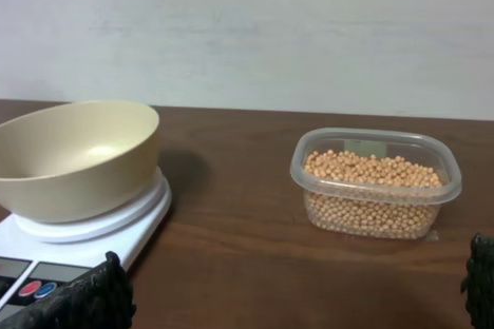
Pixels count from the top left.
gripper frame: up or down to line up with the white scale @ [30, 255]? Down
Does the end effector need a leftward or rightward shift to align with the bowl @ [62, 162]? Left
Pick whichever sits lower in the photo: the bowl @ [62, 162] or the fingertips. The fingertips
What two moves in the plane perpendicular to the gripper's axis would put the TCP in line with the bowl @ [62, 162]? Left by 25.9cm, down by 9.4cm
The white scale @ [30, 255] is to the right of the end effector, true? No
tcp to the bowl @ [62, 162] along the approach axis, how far 27.8cm
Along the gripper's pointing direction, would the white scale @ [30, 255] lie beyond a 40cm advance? No
